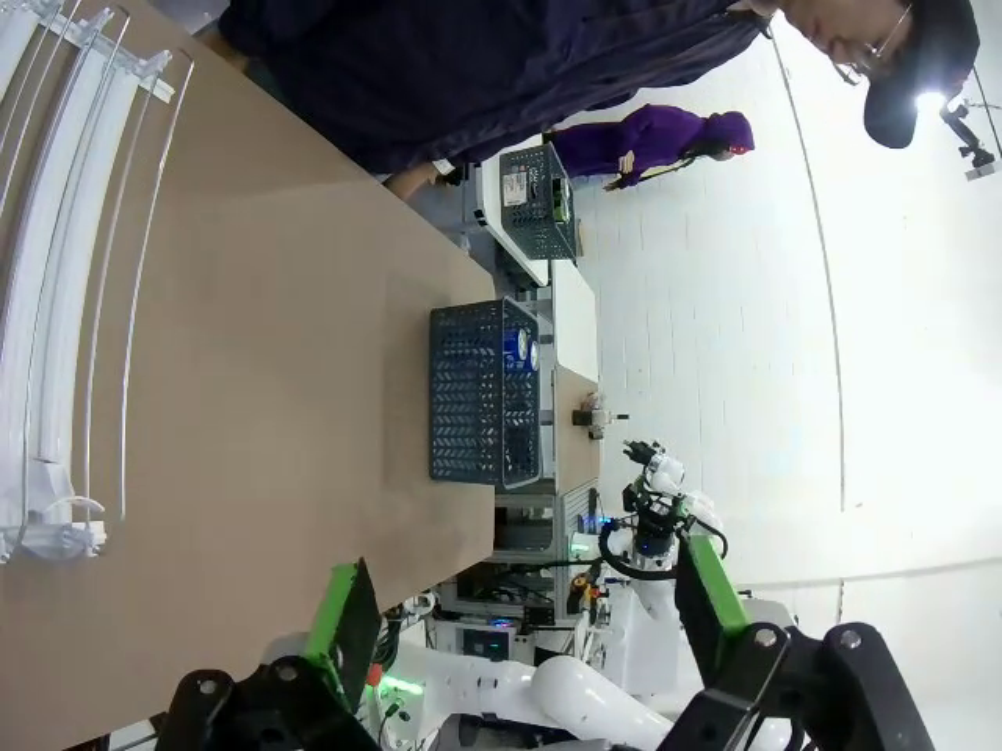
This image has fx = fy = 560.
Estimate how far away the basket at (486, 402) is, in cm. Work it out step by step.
True size ≈ 27.7 cm
Edges: (484, 302), (484, 484)
Size in pixels = 484 - 302 = 182 px
Depth = focal length * true size / size in pixels = 560 * 27.7 / 182 = 85.2 cm
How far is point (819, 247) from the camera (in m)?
3.854
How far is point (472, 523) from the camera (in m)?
1.067
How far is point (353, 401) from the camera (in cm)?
68.9
